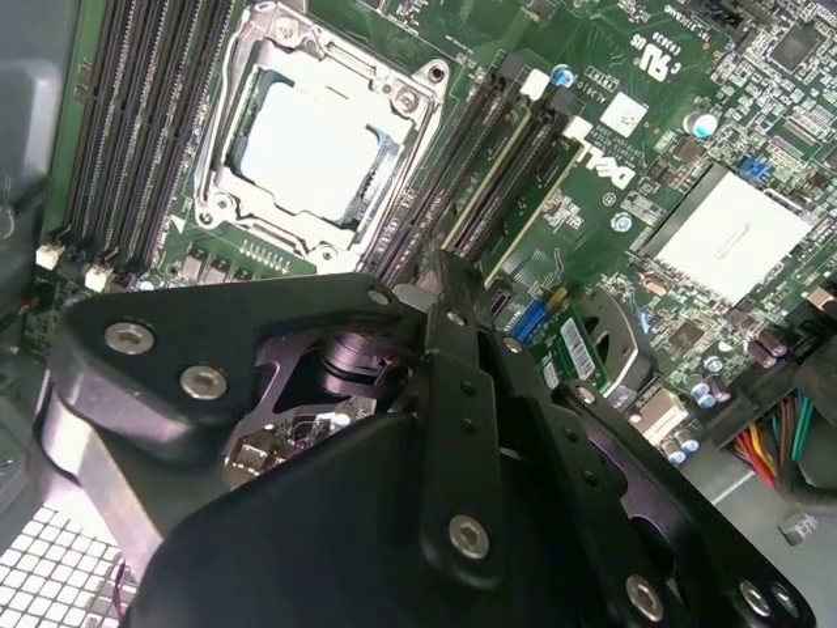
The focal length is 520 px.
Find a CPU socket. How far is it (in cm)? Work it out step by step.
Pixel: (321, 134)
Opposite edges: (278, 245), (350, 42)
Span in the image = √((350 − 278)² + (245 − 42)²) = 215 px
Real span ≈ 8.3 cm
Depth = focal length × real span / span in the image = 520 × 8.3 / 215 = 20.1 cm
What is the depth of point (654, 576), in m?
0.070
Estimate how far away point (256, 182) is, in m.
0.199
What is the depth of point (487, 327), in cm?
13.4
